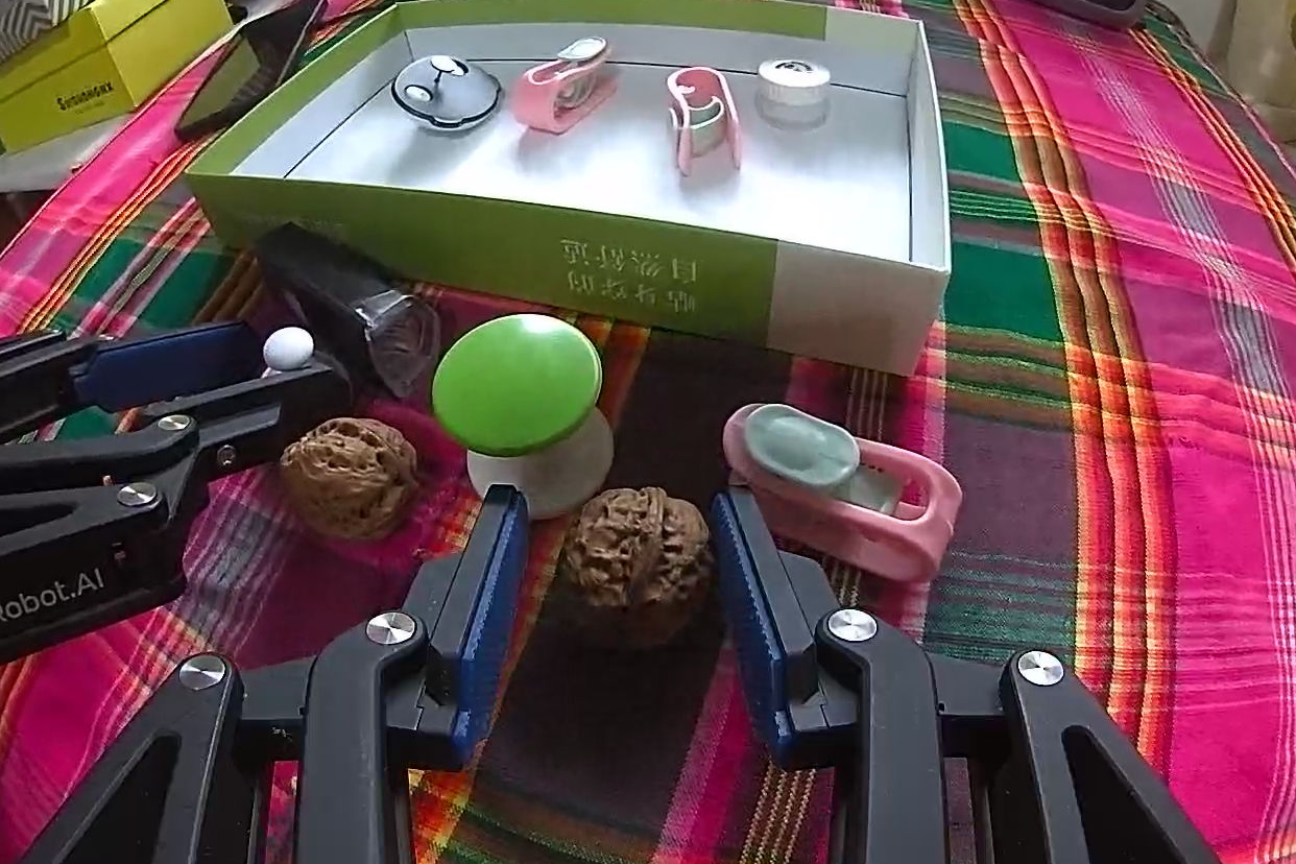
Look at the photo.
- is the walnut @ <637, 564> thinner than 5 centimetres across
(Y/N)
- Y
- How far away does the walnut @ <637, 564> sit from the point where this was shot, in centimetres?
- About 10.5 centimetres from the camera.
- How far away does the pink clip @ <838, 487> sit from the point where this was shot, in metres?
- Maybe 0.110 metres.
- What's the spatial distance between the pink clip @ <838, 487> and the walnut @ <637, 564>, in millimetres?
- Somewhere around 39 millimetres.
